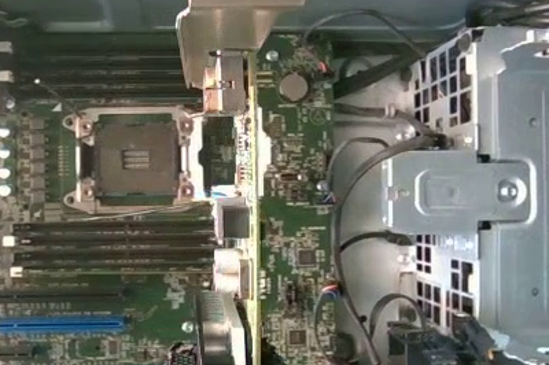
(1) Is the square metal-framed processor socket at column 139, row 163's width under 0.11 metres?
Solution: yes
(2) For this image, determine the depth of the square metal-framed processor socket at column 139, row 163. Report lengths in m. Leave out the unit.
Solution: 0.39
